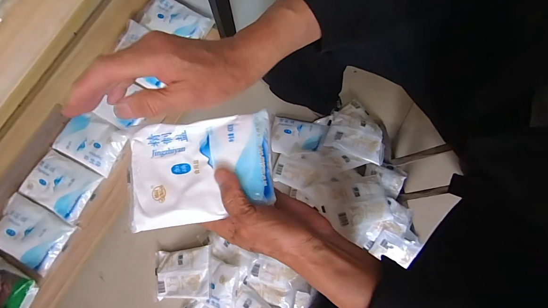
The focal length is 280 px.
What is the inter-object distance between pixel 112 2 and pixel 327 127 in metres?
0.61

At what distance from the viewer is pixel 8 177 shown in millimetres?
620

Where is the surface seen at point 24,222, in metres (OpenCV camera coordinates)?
(-0.533, 0.148, 0.605)

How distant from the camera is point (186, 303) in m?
0.70

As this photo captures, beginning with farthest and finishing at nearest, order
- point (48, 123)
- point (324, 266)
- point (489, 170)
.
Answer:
point (48, 123)
point (489, 170)
point (324, 266)

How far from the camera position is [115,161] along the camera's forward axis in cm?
64.4

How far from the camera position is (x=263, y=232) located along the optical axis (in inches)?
9.89

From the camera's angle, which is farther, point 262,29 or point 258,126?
point 258,126

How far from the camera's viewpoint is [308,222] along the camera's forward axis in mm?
275

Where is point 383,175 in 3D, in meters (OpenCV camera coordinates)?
(0.280, 0.056, 0.726)

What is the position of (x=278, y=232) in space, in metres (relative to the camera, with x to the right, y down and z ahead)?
(0.004, 0.070, 0.251)

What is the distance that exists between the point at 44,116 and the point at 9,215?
0.734 ft

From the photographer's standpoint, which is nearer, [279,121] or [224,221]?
[224,221]

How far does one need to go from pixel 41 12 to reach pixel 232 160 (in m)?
0.28

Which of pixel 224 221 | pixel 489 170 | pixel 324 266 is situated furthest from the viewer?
pixel 489 170

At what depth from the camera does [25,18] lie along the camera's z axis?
0.32 meters

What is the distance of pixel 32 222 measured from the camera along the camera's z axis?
23.89 inches

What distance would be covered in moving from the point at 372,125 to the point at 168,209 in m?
0.60

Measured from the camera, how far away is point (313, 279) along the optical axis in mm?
252

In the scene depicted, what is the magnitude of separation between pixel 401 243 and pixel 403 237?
0.01m

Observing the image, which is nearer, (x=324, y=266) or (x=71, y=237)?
(x=324, y=266)

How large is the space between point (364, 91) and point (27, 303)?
940 millimetres

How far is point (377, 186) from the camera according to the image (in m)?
0.66
